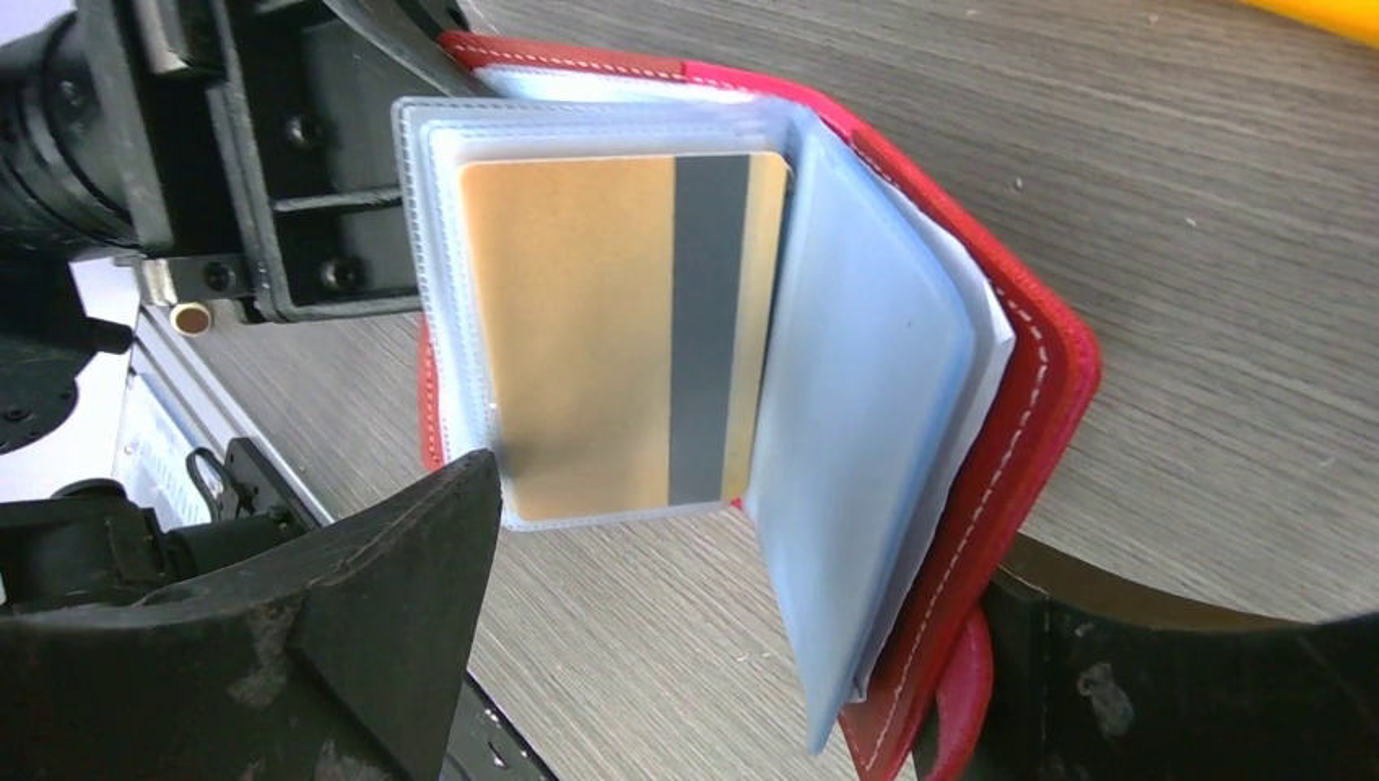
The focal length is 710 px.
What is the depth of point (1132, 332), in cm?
18.8
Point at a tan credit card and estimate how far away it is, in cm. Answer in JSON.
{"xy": [625, 244], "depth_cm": 11.6}
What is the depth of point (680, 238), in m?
0.117
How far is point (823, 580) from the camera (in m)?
0.113
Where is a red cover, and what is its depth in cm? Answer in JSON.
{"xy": [935, 659], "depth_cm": 9.6}
